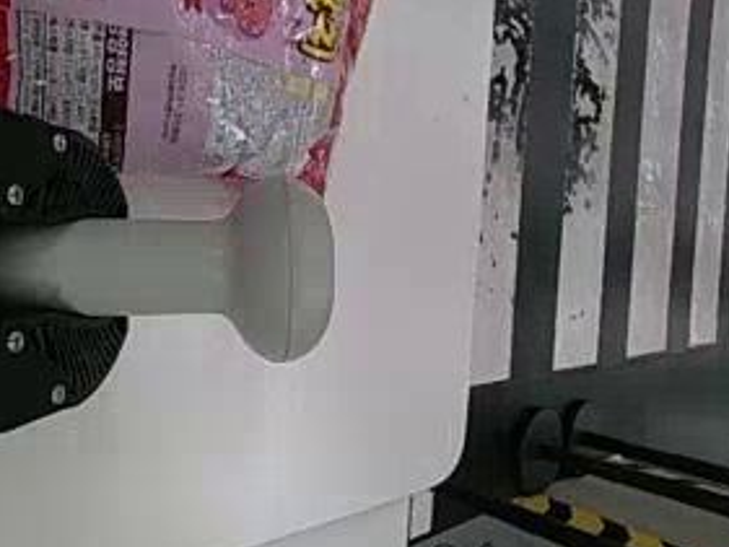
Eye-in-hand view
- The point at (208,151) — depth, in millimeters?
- 242 mm
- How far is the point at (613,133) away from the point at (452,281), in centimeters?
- 242.2 cm
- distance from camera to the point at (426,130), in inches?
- 17.3 in
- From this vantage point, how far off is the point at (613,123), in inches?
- 101.5 in
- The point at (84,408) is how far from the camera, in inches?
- 10.4 in
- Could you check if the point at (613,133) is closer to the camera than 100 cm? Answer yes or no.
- no
